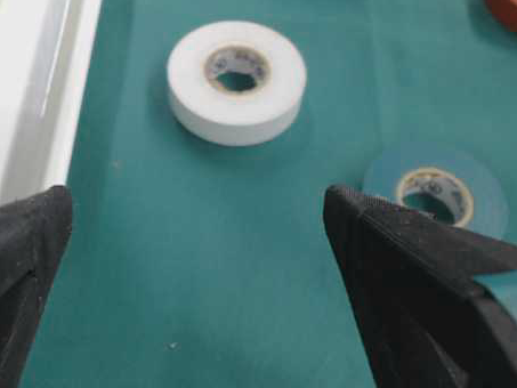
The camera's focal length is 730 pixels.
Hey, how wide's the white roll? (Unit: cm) 7.3 centimetres
